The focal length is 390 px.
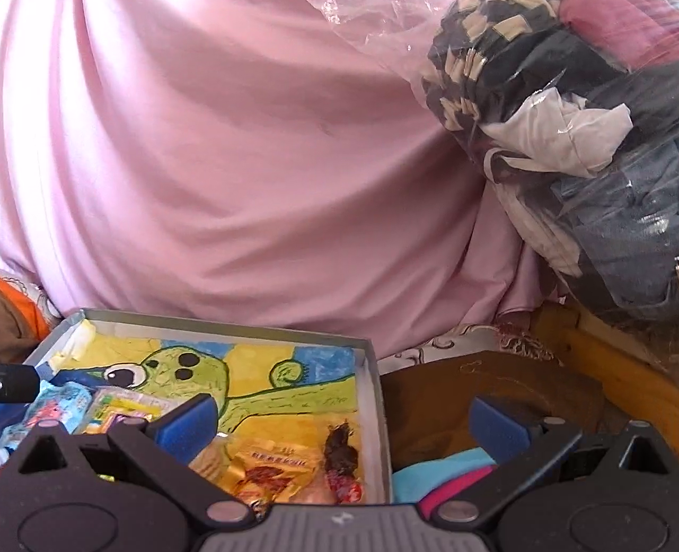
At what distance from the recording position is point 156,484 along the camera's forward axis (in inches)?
2.36

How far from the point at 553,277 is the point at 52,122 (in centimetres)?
70.2

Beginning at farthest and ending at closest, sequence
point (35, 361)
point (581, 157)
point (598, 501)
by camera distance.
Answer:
point (35, 361)
point (581, 157)
point (598, 501)

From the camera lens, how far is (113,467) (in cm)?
7.2

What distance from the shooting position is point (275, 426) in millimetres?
322

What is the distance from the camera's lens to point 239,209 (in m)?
0.43

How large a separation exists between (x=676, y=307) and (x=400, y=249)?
12.39 inches

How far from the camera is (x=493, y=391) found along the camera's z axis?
0.30 metres

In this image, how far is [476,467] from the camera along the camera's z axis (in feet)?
0.81

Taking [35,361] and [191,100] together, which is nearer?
[35,361]

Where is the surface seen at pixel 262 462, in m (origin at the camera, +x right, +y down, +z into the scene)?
(-0.054, 0.129, 0.247)

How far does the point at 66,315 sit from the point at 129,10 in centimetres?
41.4

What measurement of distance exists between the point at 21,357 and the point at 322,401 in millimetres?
330

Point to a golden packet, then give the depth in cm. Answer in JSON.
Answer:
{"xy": [269, 467], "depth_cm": 24.4}

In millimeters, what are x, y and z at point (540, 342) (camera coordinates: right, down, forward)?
(228, 73, 399)

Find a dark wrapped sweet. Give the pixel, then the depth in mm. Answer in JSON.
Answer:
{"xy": [343, 457], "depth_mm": 269}

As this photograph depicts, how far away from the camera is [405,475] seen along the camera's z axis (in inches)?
10.16

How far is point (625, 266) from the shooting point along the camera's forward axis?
0.23 m

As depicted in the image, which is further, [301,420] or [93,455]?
[301,420]
